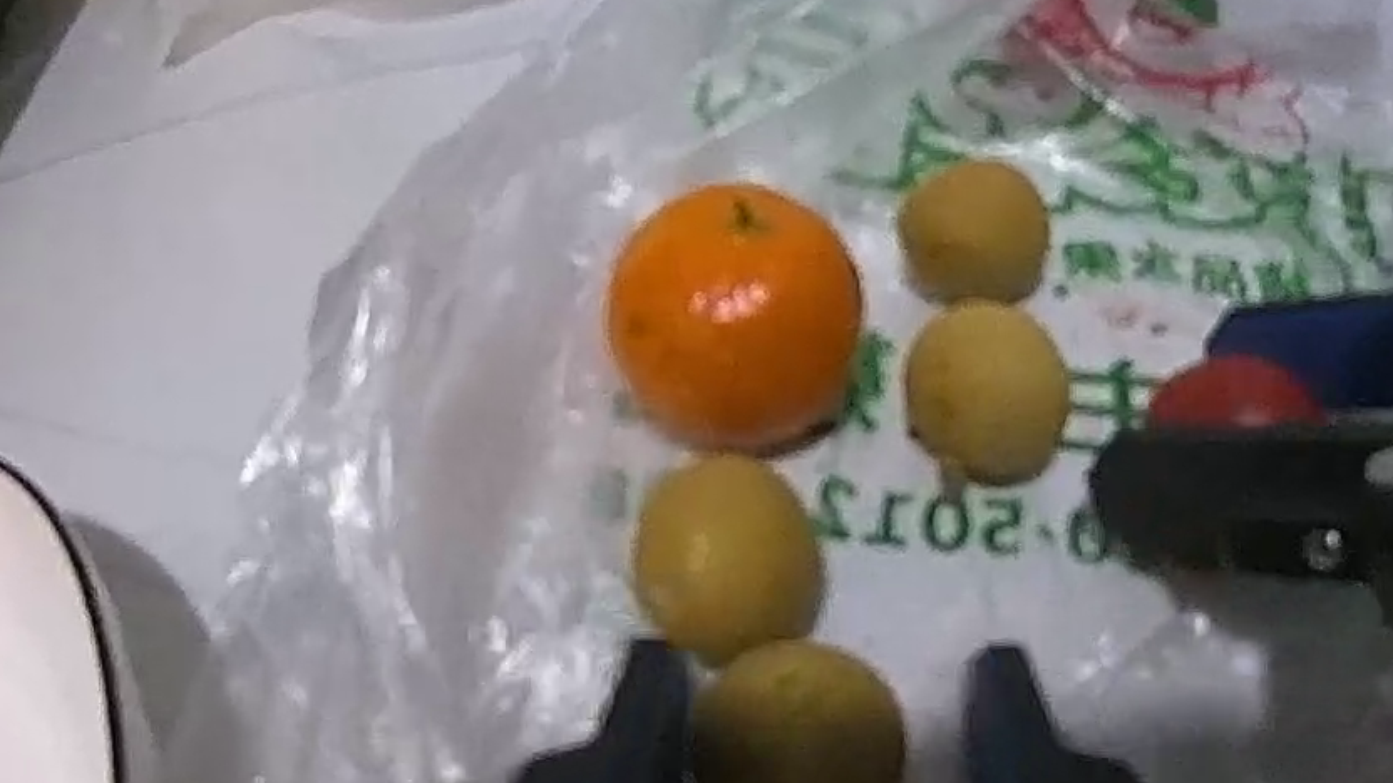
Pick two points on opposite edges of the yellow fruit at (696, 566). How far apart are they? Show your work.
Real size ≈ 2.4 cm
Endpoints: (635, 589), (810, 526)
Size in the image = sqrt((810 - 635)^2 + (589 - 526)^2) = 186 px
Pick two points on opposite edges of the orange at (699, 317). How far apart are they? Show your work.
Real size ≈ 3.8 cm
Endpoints: (606, 317), (861, 317)
Size in the image = 861 - 606 = 255 px
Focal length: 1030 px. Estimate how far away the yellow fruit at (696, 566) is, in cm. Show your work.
Distance = focal length * real size / size in the image = 1030 * 2.4 / 186 = 13.3 cm
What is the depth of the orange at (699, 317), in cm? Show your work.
Distance = focal length * real size / size in the image = 1030 * 3.8 / 255 = 15.3 cm
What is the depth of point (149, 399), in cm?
18.2
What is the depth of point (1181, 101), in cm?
20.0
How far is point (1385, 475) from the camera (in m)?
0.10
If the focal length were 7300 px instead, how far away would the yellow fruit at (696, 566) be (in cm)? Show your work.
Distance = focal length * real size / size in the image = 7300 * 2.4 / 186 = 94.2 cm
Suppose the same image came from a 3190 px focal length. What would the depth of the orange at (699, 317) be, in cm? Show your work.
Distance = focal length * real size / size in the image = 3190 * 3.8 / 255 = 47.5 cm
